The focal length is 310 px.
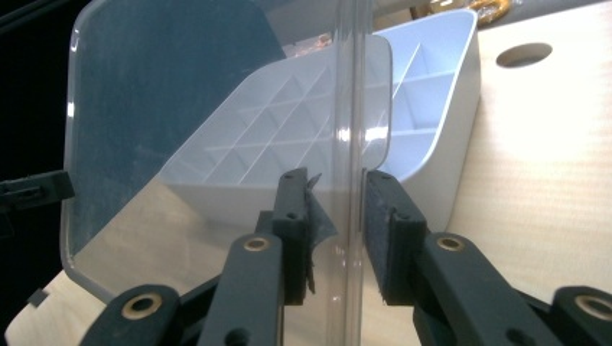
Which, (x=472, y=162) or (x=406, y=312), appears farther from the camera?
(x=472, y=162)

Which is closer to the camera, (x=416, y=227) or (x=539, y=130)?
(x=416, y=227)

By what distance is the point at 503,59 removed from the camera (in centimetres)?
35.6

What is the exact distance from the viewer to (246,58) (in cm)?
18.5

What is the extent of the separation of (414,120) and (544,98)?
0.365ft

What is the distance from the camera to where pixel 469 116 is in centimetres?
27.1

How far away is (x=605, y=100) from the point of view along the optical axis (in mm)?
249

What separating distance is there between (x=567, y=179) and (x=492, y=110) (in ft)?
0.34

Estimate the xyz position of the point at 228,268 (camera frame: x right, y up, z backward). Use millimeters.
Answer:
(-15, -19, -62)

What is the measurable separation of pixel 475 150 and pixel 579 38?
0.17 metres

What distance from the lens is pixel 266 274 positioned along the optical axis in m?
0.06

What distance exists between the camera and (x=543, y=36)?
338 millimetres

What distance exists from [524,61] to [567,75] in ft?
0.24

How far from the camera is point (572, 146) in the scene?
0.23m

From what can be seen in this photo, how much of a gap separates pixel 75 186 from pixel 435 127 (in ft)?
1.11

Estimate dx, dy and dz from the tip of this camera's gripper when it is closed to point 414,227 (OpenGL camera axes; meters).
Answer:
(0.017, -0.006, 0.039)

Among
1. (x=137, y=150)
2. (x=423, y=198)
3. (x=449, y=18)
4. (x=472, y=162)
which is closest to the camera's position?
(x=423, y=198)

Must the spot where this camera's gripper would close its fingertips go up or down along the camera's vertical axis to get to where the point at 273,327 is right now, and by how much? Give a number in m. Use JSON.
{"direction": "down", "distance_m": 0.017}

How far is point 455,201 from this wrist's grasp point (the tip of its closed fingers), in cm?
17.6

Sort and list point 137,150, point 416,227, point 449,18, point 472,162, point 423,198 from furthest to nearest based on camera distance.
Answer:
point 449,18
point 472,162
point 137,150
point 423,198
point 416,227

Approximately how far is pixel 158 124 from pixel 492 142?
10.75 inches

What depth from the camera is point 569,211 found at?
203 mm

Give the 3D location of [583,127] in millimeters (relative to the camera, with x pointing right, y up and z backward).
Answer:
(215, 35, -241)

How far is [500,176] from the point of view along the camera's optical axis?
0.24 meters

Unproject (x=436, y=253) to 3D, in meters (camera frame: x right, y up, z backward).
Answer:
(0.028, -0.017, -0.067)

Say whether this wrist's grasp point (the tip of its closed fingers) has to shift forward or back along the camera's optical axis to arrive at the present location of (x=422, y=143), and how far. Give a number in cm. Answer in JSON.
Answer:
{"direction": "forward", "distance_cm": 12.9}
